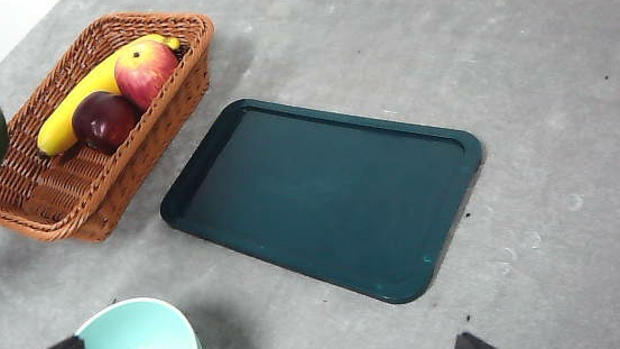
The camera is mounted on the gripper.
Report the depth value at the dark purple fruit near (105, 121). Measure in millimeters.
509 mm.
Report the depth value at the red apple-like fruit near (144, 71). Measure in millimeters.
518 mm.
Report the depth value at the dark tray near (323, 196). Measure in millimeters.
446 mm.
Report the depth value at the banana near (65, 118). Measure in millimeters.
549 mm.
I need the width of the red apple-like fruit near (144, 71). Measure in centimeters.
7.0 cm.
